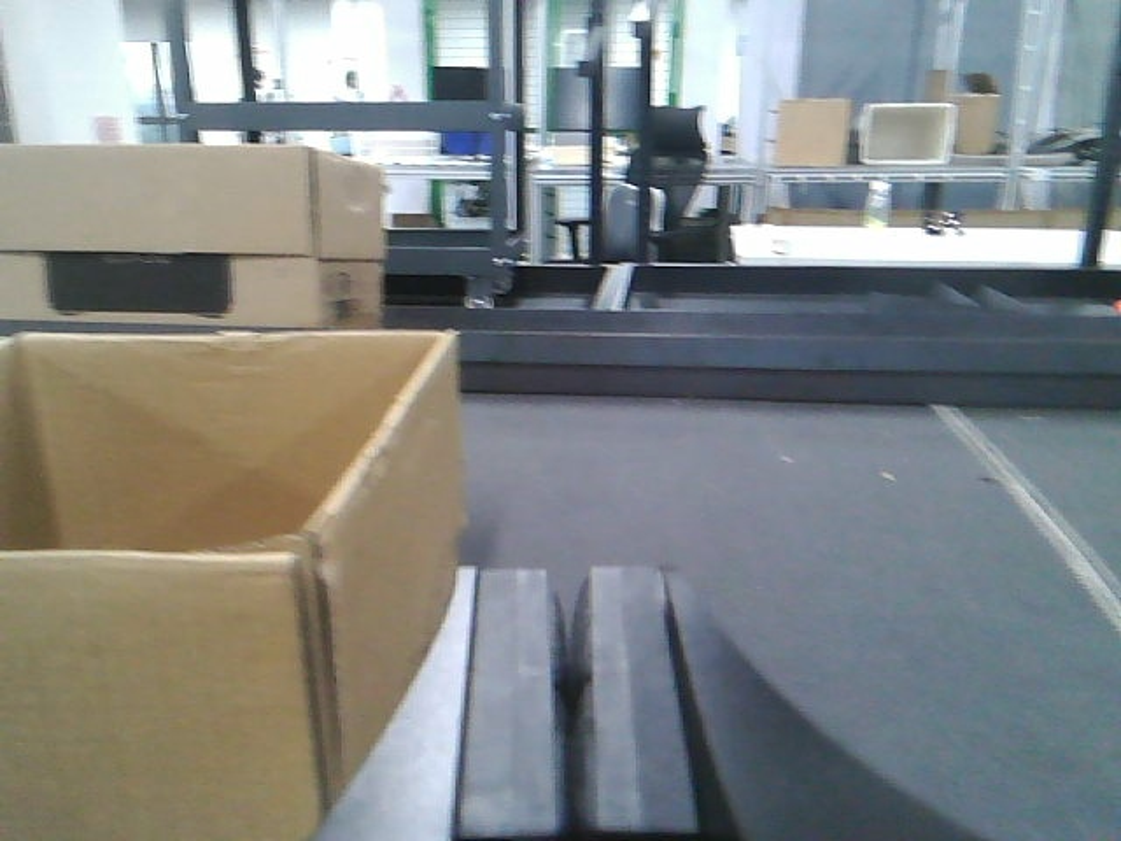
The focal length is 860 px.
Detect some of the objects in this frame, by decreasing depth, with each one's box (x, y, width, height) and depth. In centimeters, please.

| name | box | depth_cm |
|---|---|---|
| small cardboard box | [0, 252, 384, 77] | 112.5 |
| stacked cardboard box | [0, 144, 385, 184] | 109.3 |
| small cardboard box | [0, 144, 385, 117] | 108.7 |
| small cardboard box | [0, 331, 464, 510] | 29.1 |

